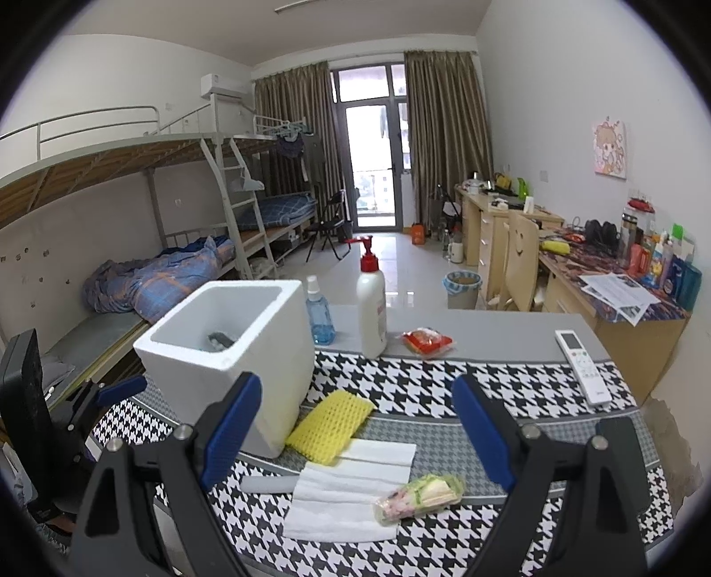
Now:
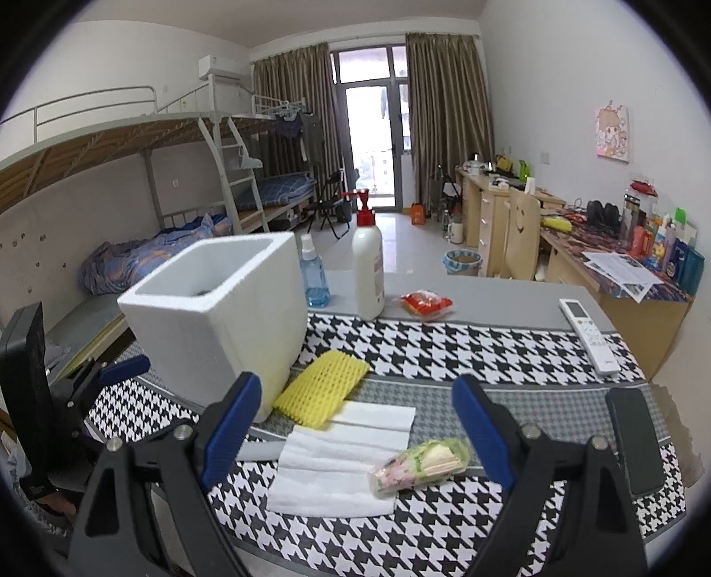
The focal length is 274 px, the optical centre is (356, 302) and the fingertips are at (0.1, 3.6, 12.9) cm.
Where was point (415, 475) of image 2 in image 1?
[415, 507]
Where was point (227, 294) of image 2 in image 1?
[244, 352]
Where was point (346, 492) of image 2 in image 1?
[354, 520]
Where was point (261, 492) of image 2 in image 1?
[278, 521]
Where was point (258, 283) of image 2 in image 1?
[271, 334]
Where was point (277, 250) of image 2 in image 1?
[287, 302]
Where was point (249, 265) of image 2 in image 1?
[262, 318]
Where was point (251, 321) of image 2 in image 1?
[264, 371]
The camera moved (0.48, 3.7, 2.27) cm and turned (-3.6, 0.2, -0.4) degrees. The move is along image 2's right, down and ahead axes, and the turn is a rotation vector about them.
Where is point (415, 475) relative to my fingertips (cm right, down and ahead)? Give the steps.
In image 1: (415, 507)
Lens distortion: too large to triangulate
Estimated depth ≈ 18.8 cm
Right of the camera ≈ 4.9 cm
Down from the camera ≈ 14.3 cm
Offset = (right, down, depth) − fingertips = (4.9, 14.3, 18.8) − (0.1, 3.6, 12.9) = (4.8, 10.7, 5.9) cm
Between the fingers? no
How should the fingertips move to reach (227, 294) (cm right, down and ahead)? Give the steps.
In image 1: (244, 352)
Lens distortion: too large to triangulate
Estimated depth ≈ 21.2 cm
Right of the camera ≈ -10.9 cm
Down from the camera ≈ -0.7 cm
Offset = (right, down, depth) − fingertips = (-10.9, -0.7, 21.2) − (0.1, 3.6, 12.9) = (-11.0, -4.3, 8.3) cm
Between the fingers? no
